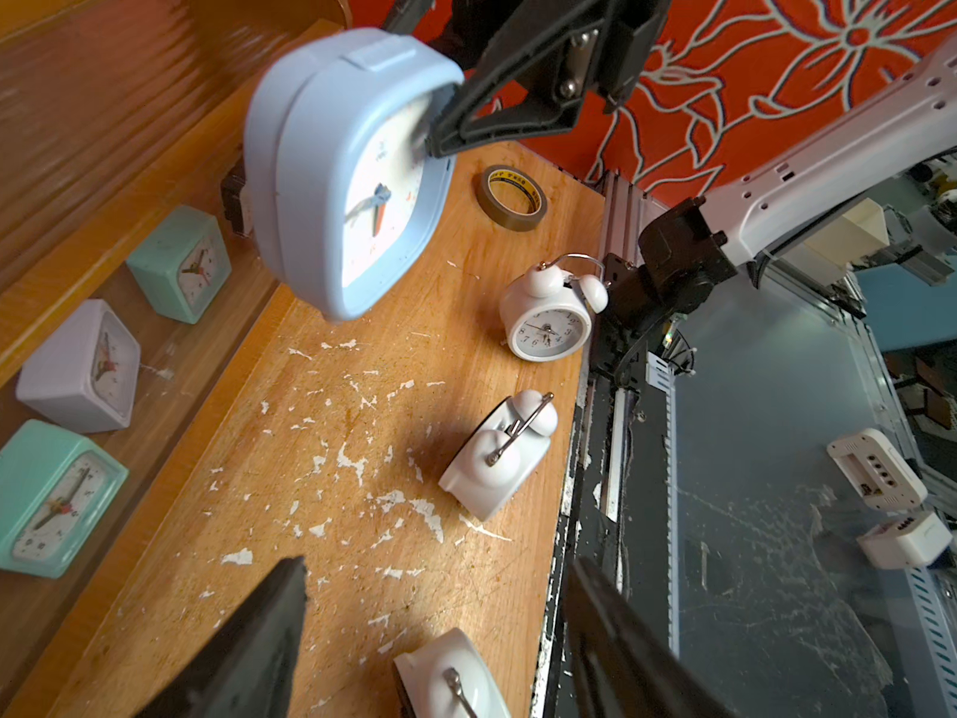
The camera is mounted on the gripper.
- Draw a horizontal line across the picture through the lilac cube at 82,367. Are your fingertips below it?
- Yes.
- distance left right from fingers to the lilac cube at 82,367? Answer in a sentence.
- Measured sideways from the fingers, the position of the lilac cube at 82,367 is 0.191 m to the left.
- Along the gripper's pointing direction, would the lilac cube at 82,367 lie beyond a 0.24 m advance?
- no
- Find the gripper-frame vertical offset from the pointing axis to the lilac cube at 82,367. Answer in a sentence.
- The up/down move of the end effector in its own frame that lines it up with the lilac cube at 82,367 is 0.021 m down.
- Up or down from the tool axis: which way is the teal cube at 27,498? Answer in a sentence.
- To aim directly at the teal cube at 27,498, the end effector must shift, in its own frame, down.
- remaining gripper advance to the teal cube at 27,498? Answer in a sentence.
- Only counting the approach direction, the teal cube at 27,498 is forward of the fingertip plane by 0.077 m.
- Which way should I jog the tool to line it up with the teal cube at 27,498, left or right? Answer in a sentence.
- To grasp the teal cube at 27,498, the jaws have to slide left.
